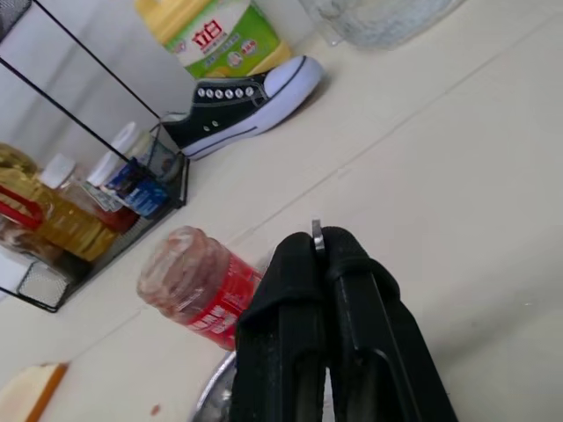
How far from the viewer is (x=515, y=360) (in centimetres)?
14.0

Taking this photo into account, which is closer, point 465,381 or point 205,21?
point 465,381

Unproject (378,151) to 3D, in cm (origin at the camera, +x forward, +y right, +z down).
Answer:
(28.4, 8.3, -4.9)

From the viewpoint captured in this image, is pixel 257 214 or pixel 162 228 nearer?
pixel 257 214

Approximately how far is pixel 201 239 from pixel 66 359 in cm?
35.4

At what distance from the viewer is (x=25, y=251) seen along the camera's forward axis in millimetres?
505

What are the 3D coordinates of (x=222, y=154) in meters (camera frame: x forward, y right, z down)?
(0.502, -0.080, -0.082)

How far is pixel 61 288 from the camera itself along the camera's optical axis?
57.6 centimetres

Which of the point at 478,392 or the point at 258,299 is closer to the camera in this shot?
the point at 258,299

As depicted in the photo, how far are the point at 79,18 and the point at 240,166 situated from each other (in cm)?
37.1

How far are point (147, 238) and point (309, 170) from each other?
11.05 inches

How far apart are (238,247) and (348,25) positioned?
0.858ft

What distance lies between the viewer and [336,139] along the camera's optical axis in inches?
13.25

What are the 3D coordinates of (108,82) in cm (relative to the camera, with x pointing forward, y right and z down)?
(58.7, -28.8, -22.1)

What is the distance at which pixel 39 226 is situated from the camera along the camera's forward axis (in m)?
0.520

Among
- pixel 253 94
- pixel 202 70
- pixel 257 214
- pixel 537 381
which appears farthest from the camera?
pixel 202 70

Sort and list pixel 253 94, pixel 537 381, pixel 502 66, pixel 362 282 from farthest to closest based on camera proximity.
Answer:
pixel 253 94 → pixel 502 66 → pixel 537 381 → pixel 362 282

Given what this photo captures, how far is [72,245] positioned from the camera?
54.9 centimetres

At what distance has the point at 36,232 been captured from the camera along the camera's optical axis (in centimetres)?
51.7

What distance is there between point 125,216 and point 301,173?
0.344 m

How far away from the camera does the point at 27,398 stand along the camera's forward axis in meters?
0.408

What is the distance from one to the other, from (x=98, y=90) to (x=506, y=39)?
0.589m

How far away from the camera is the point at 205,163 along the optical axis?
0.519 metres
